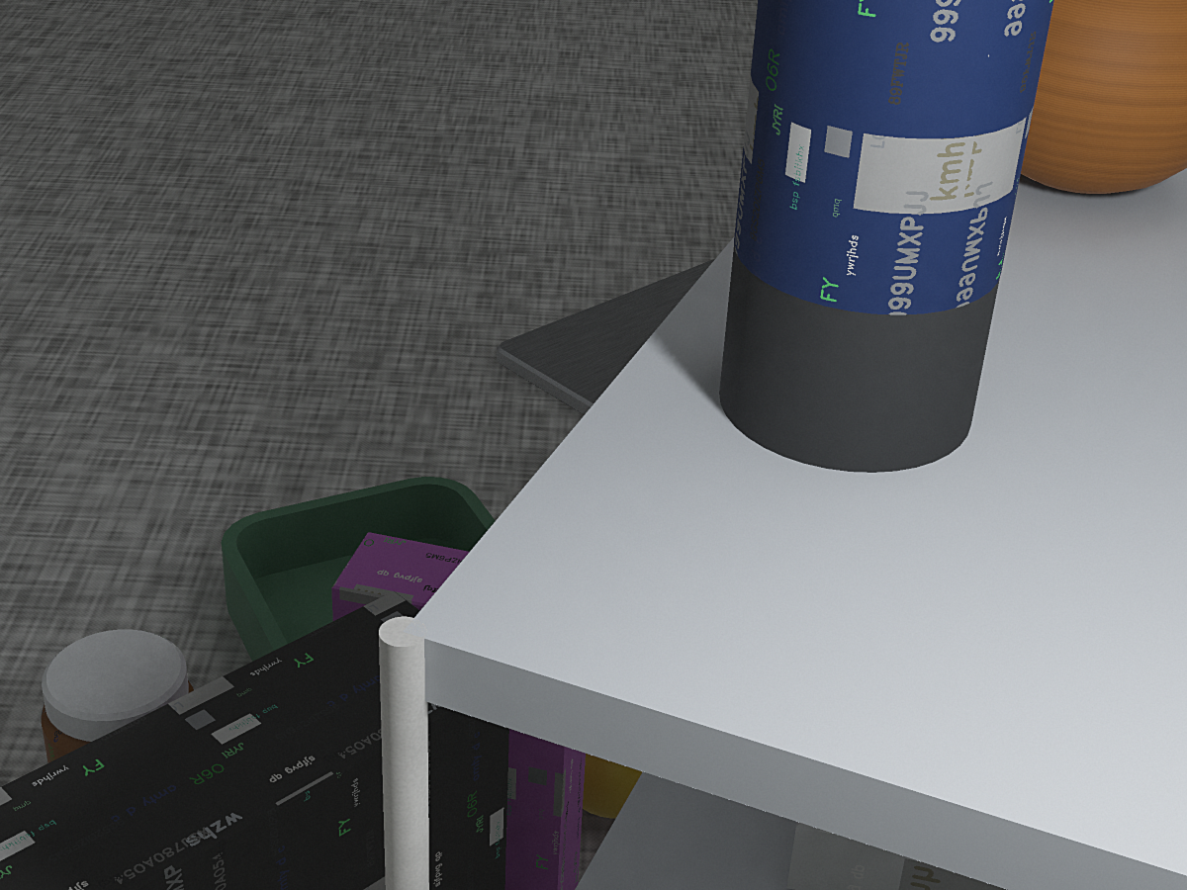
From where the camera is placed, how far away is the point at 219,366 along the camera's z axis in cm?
110.4

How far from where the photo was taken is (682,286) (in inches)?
47.42

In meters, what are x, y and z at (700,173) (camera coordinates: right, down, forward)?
(0.088, -0.223, 1.405)

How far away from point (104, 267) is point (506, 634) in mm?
960

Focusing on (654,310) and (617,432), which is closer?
(617,432)

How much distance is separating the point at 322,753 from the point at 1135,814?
10.91 inches

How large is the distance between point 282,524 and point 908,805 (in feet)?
2.107

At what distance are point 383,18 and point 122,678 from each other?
3.733 feet

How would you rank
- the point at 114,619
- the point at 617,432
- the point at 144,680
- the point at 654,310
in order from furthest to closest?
1. the point at 654,310
2. the point at 114,619
3. the point at 144,680
4. the point at 617,432

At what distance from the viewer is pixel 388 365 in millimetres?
1115

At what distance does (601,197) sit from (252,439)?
1.420 ft

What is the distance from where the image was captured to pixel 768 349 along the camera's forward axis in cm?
37.7

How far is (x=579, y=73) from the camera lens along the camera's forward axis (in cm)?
158.9

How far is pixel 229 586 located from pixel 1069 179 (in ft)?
1.696

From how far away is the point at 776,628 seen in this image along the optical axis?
13.13 inches

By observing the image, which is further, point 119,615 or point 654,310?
point 654,310

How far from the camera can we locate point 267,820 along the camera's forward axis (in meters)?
0.487

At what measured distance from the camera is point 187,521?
3.142ft

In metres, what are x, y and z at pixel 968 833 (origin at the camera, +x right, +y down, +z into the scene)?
(0.065, 0.067, 0.297)

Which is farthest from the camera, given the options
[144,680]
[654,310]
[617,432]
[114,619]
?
[654,310]

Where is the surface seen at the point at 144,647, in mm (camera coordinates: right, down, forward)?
(-184, 83, 698)

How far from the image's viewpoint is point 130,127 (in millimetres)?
1432
